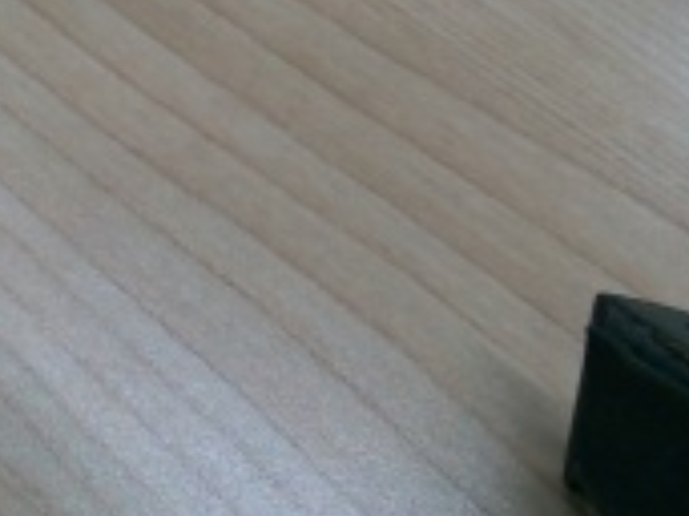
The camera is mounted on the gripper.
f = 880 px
### Distance from camera: which is greater, the point at (473,58) or the point at (537,348)?
a: the point at (473,58)
b: the point at (537,348)
a

### From this vantage point, how far off is the point at (263,187)?
a: 12.3 centimetres
b: 22.6 centimetres
c: 41.5 centimetres
a

### what is distance of the point at (509,135) to the camera
a: 19.2 centimetres
b: 9.5 centimetres
c: 13.5 centimetres
c

### The point at (296,183) vs the point at (159,473), which is nearer the lens?
a: the point at (296,183)
b: the point at (159,473)
b

### What depth does the camera see the point at (151,324) at?
a: 10.9 centimetres
b: 7.5 centimetres
a

### how far is the point at (509,135) from the point at (151,324) in real life
a: 20.5 centimetres
b: 6.0 centimetres
c: 11.1 centimetres
d: 37.9 centimetres
b

### How far is the point at (537,348) from the point at (159,473)?
a: 2.7 centimetres
b: 5.0 centimetres
b

